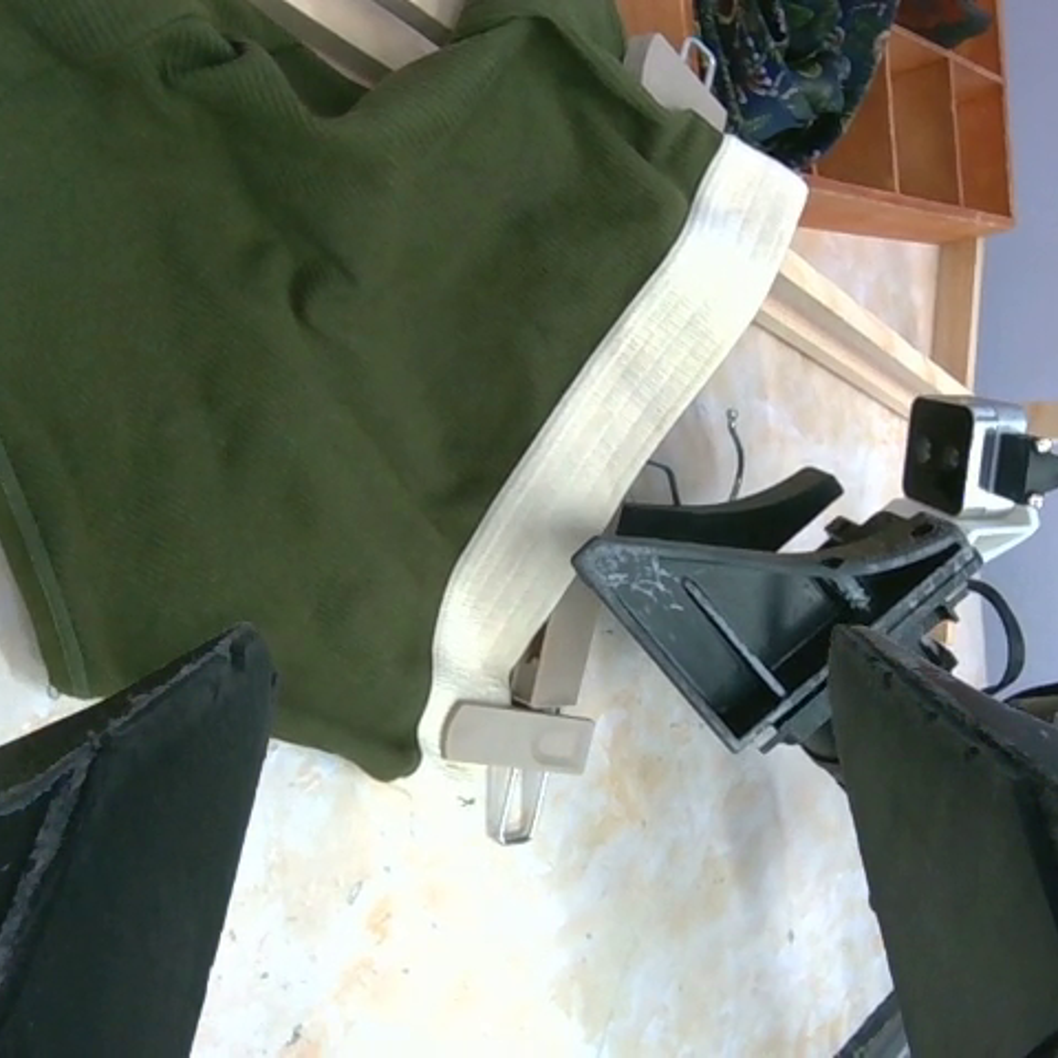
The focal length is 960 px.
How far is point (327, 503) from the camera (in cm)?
28.0
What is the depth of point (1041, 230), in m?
0.672
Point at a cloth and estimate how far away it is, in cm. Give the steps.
Location: (329, 320)
Endpoints: (337, 73), (337, 752)
Span in the image = 752 - 73 = 679 px
True span ~ 19.8 cm
Depth = focal length * true span / span in the image = 960 * 19.8 / 679 = 28.0 cm
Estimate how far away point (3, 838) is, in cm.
7.6
